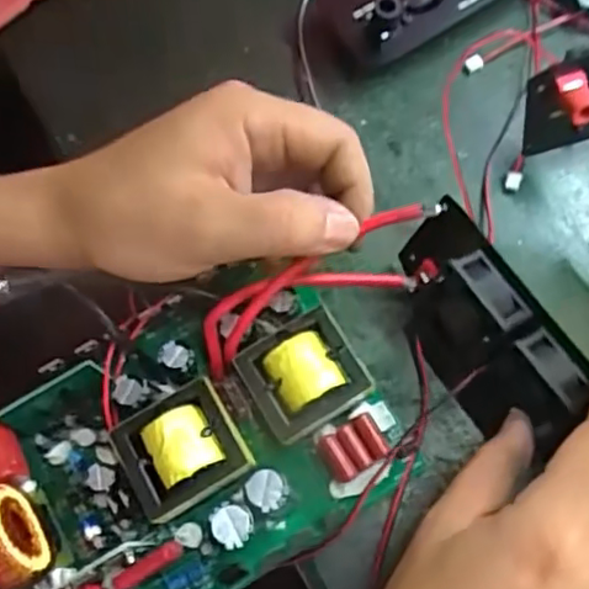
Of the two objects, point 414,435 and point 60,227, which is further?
point 414,435

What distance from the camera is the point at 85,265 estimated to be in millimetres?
281

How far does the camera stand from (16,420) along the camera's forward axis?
13.33 inches

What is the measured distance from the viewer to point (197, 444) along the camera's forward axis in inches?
11.85

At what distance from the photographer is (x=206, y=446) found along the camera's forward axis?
0.992 ft

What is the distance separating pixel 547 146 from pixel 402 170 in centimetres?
8.0

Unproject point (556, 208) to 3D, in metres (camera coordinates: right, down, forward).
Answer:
(0.139, -0.045, 0.368)

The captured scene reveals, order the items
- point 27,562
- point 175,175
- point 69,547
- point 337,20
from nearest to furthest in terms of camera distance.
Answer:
point 175,175
point 27,562
point 69,547
point 337,20

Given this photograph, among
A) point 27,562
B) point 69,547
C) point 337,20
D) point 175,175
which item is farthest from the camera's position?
point 337,20

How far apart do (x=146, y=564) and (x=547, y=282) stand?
22.9cm

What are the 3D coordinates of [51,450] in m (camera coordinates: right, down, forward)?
(-0.109, 0.071, 0.340)

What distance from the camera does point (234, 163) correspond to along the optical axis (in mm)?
282

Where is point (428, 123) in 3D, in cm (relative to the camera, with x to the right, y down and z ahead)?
(7.4, -9.3, 39.1)

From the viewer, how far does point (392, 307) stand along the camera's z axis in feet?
1.16

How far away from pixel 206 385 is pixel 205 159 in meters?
0.10

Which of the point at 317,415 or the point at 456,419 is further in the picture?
the point at 456,419

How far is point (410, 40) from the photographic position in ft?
1.29

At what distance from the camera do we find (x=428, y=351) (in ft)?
1.08

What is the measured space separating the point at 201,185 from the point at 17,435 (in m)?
0.15

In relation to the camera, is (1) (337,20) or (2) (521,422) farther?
(1) (337,20)

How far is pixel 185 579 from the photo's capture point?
31.2cm

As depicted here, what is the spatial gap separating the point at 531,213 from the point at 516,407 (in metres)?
0.12

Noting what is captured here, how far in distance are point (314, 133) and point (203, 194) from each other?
0.05 metres
